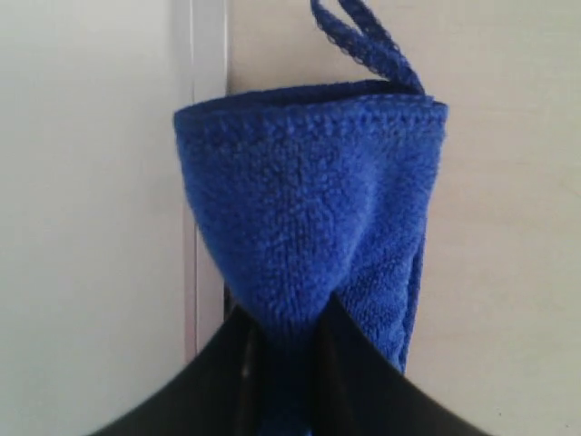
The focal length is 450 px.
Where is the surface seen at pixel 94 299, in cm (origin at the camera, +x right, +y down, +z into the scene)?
(-6.7, 3.4, 15.6)

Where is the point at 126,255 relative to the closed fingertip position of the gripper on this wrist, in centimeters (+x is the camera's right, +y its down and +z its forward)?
(-5.4, -1.3, 3.2)

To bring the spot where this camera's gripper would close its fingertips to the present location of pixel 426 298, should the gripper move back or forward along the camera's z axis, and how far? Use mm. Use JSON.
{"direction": "forward", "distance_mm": 39}

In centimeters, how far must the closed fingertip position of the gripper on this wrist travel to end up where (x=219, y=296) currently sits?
4.5

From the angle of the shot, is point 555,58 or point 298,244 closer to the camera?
point 298,244

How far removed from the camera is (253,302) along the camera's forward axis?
0.094 metres

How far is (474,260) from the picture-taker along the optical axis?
0.155 meters

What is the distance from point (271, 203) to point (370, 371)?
3.6 centimetres

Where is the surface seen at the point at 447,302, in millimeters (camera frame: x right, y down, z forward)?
(56, 36, 159)

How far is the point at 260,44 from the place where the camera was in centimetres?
13.6

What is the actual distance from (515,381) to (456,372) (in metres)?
0.022

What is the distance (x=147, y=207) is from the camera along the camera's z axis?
14.8 cm

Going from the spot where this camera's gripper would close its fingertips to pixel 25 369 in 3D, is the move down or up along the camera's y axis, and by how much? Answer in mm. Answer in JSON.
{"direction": "down", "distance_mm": 29}

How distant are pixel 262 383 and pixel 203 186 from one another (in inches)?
1.73

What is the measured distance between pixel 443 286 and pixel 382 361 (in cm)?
8.4

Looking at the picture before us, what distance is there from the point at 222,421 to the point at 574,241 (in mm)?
141

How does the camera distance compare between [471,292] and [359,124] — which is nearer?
[359,124]

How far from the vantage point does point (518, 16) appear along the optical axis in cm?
13.4

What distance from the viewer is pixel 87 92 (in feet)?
0.452

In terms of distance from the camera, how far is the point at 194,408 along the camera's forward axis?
2.57 inches

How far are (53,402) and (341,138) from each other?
15.2 cm

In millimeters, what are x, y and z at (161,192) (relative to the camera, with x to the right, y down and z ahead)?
(-42, -3, 146)

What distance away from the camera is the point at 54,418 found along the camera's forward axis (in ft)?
0.555

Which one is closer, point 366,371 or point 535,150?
point 366,371

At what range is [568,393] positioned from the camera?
169mm
